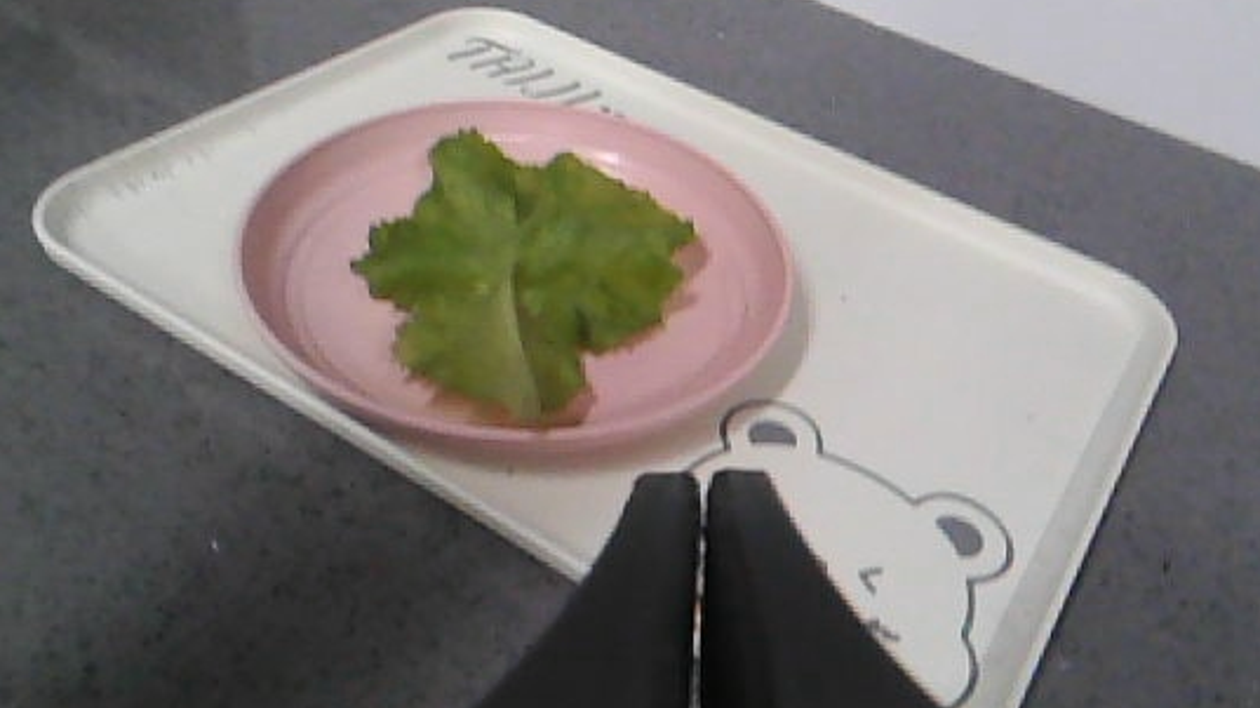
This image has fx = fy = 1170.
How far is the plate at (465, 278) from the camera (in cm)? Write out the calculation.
Physical size ~ 19.4 cm
Edge pixels: (240, 278), (791, 278)
Apparent size = 791 - 240 = 551 px
Depth = focal length * physical size / apparent size = 1170 * 19.4 / 551 = 41.2 cm
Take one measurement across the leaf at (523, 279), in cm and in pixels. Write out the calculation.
Physical size ~ 10.2 cm
Edge pixels: (403, 217), (633, 336)
Apparent size = sqrt((633 - 403)**2 + (336 - 217)**2) = 259 px
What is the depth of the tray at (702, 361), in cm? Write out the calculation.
Physical size ~ 38.1 cm
Edge pixels: (167, 131), (1094, 530)
Apparent size = sqrt((1094 - 167)**2 + (530 - 131)**2) = 1009 px
Depth = focal length * physical size / apparent size = 1170 * 38.1 / 1009 = 44.2 cm
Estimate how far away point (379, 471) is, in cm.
36.5
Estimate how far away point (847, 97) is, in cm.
61.7
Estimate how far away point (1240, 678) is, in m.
0.356
